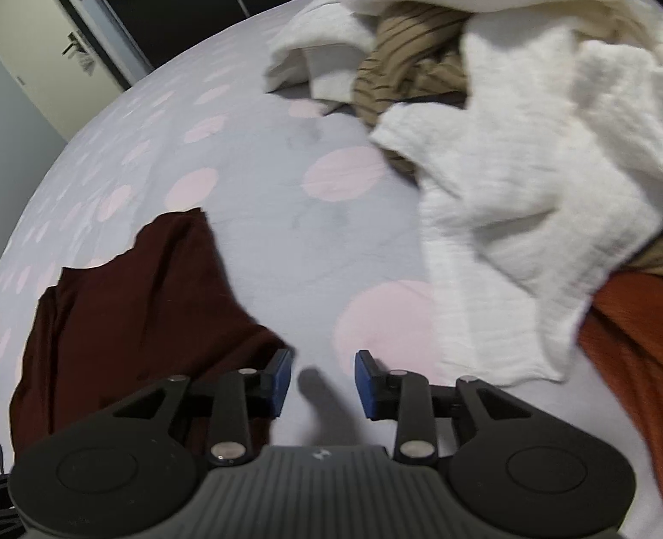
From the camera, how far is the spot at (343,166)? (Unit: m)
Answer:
I'd estimate 0.278 meters.
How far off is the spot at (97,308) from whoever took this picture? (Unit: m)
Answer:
0.286 meters, roughly.
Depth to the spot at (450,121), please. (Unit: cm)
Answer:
Somewhere near 16.7 centimeters.
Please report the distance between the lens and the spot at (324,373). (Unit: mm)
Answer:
The camera is 184 millimeters from the spot at (324,373).
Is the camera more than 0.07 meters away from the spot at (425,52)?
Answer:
Yes.
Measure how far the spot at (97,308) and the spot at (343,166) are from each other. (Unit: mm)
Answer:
It's about 304 millimeters.
